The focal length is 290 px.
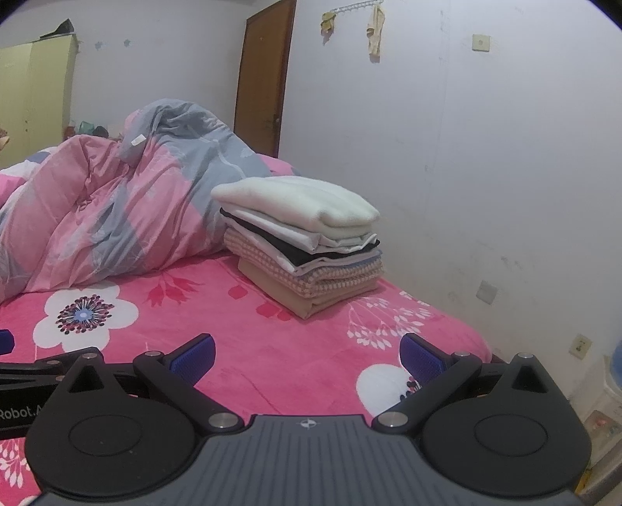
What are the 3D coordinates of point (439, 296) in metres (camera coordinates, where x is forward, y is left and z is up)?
(1.302, -0.637, -0.141)

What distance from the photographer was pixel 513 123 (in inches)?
32.81

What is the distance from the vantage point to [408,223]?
4.477 ft

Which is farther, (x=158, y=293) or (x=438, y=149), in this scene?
(x=438, y=149)

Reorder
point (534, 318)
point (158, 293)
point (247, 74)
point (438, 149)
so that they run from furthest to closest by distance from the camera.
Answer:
1. point (247, 74)
2. point (438, 149)
3. point (534, 318)
4. point (158, 293)

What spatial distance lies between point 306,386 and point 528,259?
1.059 m

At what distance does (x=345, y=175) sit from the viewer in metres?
1.633

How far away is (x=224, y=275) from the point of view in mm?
650

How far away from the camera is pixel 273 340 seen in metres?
0.465

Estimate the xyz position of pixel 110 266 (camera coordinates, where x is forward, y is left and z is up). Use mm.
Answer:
(529, 428, 2)

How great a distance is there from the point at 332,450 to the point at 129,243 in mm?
640

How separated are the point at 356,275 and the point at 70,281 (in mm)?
632

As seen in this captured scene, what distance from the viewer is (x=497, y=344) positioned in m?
1.086

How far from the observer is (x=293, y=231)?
1.554 feet

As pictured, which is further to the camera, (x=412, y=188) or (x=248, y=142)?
(x=248, y=142)

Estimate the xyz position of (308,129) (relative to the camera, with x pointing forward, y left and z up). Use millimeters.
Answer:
(1797, -6, 919)

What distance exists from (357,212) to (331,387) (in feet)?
1.041

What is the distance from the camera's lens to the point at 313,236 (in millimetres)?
459

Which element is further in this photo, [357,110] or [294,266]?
[357,110]

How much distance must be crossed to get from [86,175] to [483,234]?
55.55 inches

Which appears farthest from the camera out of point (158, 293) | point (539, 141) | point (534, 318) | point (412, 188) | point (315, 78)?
point (315, 78)

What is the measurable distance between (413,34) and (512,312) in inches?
54.68

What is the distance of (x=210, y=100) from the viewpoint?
7.649 feet
